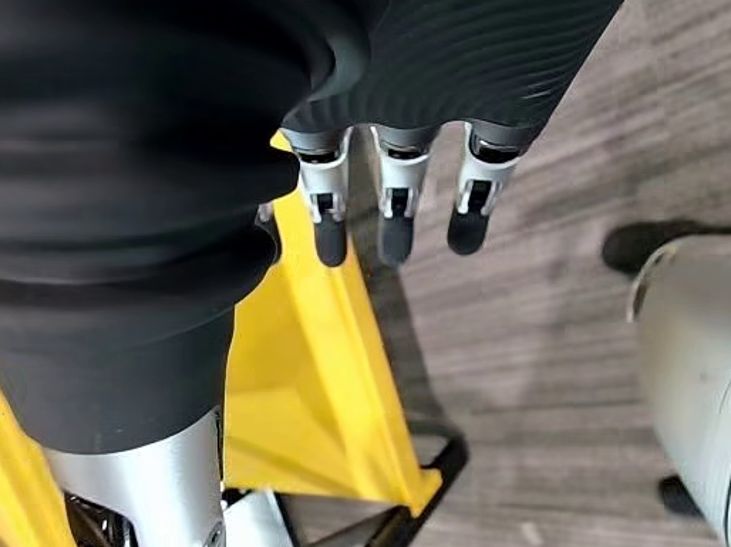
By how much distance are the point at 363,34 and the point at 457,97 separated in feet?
0.137

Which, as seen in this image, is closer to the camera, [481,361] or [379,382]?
[379,382]

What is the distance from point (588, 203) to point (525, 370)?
23.2 cm

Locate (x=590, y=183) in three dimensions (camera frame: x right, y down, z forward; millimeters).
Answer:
(260, -101, 534)

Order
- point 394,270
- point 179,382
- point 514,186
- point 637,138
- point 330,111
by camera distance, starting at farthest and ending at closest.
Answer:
point 394,270, point 514,186, point 637,138, point 330,111, point 179,382

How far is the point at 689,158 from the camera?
0.488m

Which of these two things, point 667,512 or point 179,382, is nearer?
point 179,382

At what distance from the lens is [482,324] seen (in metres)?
0.636

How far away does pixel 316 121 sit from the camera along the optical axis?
111 mm

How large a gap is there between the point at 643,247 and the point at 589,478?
1.057 feet

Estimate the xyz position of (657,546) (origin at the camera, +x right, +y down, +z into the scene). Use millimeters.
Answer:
(392, 365, 567)

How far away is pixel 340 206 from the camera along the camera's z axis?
0.615 feet

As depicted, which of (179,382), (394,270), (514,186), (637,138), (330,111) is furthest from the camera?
(394,270)

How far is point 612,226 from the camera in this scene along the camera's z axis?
1.739ft

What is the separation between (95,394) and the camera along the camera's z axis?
2.38 inches

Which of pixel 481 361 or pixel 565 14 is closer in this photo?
pixel 565 14

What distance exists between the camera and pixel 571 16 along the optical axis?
83mm

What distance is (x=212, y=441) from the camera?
0.076 metres

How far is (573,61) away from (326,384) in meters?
0.526

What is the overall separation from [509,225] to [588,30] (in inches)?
20.46

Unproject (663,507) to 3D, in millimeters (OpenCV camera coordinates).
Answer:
(386, 303, 553)

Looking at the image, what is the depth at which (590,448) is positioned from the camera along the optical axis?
0.588 m

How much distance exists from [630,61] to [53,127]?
587 millimetres
